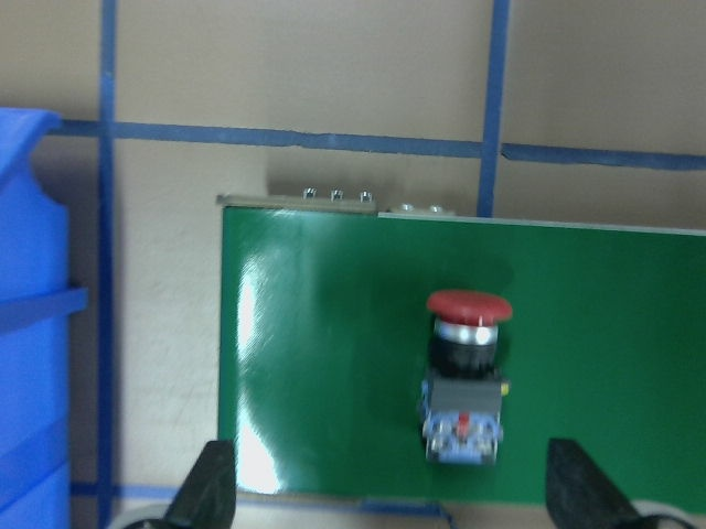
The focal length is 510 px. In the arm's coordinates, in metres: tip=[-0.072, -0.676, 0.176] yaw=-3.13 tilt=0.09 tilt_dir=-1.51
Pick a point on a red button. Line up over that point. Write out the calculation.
Red button: at (461, 308)
Where the gripper would land: (382, 372)
Error right in the image ≈ 0.038 m
Error up in the image ≈ 0.035 m
Image right, in the arm's axes = (cos(yaw), sin(yaw)) = (cos(-3.13), sin(-3.13)) = (-1.000, -0.012)
Image up, in the arm's axes = (-sin(yaw), cos(yaw)) = (0.012, -1.000)
Move = error right × image right + error up × image up = 0.038 × (-1.000, -0.012) + 0.035 × (0.012, -1.000) = (-0.038, -0.035) m
New position = tip + move = (-0.072, -0.676) + (-0.038, -0.035) = (-0.110, -0.711) m
Distance to move = √((-0.038)² + (-0.035)²) = 0.052 m
Lined up before moving (within 0.02 m)? 0.052 ≥ 0.02, so no
